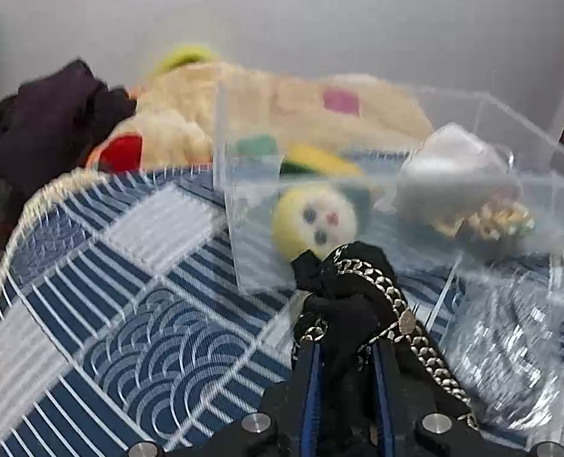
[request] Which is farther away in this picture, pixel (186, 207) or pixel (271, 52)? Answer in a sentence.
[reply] Pixel (271, 52) is the more distant one.
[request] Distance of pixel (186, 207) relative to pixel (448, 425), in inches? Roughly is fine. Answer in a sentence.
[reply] The distance is about 9 inches.
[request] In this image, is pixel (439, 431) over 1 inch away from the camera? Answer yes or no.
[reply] yes
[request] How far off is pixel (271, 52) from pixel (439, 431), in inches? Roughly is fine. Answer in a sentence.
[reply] I get 62 inches.
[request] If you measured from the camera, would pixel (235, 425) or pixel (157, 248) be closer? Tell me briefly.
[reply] pixel (235, 425)
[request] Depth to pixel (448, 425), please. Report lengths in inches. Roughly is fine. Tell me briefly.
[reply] Estimated at 3 inches.
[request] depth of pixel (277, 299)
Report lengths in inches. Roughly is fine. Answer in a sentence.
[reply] It's roughly 8 inches from the lens.
